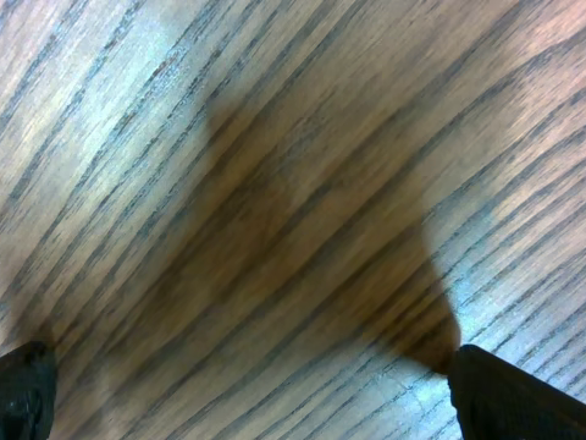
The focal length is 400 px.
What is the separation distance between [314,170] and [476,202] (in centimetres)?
3.7

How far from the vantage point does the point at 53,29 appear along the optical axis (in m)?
0.07

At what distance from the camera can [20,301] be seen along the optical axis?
0.09 meters

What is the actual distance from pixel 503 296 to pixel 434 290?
0.02 m

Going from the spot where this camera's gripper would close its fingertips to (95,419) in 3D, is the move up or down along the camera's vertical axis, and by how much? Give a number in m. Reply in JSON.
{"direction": "down", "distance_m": 0.018}

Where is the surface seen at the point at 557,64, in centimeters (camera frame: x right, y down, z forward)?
(5.4, -3.2, 8.5)

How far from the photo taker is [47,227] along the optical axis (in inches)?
3.31

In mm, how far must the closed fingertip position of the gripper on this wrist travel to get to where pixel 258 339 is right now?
6

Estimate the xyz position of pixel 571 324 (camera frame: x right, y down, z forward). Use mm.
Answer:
(69, 26, 103)

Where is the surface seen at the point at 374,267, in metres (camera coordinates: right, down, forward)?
(0.019, 0.011, 0.094)

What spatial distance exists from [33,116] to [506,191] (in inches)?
4.06

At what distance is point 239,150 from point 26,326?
67 millimetres

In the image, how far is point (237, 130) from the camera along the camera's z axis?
0.08 meters

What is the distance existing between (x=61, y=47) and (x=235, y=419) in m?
0.10

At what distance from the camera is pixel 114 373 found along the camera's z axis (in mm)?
95

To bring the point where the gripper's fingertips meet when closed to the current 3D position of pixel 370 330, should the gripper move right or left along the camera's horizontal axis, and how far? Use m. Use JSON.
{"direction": "right", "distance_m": 0.027}

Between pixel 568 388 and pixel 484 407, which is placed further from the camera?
pixel 568 388

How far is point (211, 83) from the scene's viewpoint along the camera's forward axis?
0.08 meters

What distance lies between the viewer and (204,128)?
0.08 m

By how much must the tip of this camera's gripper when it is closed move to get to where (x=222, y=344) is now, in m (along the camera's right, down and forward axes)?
(-0.009, -0.004, 0.001)

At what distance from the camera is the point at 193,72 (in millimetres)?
79

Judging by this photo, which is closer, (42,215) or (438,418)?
(42,215)

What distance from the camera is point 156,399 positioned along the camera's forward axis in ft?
0.32

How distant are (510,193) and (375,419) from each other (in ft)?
0.21
